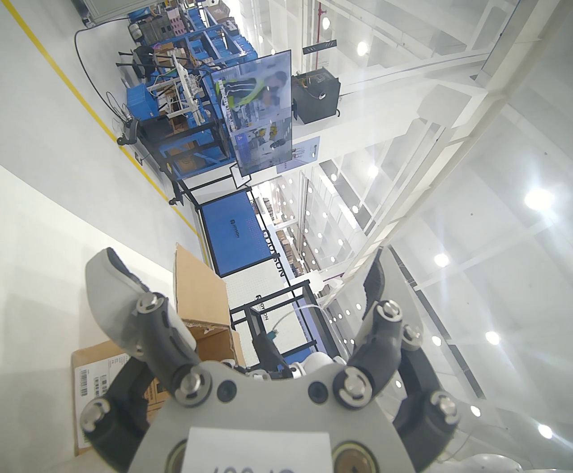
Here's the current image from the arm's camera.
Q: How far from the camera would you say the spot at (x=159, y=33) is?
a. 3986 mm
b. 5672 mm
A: a
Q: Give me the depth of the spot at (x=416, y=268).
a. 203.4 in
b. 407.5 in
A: a
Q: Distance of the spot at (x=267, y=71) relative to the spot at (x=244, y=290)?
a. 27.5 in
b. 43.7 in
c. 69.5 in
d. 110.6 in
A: d
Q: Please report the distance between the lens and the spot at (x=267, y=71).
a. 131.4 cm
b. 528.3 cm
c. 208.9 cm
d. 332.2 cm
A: c
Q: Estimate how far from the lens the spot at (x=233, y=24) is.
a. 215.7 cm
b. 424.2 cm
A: b
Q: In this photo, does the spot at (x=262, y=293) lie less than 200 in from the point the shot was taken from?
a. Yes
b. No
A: a
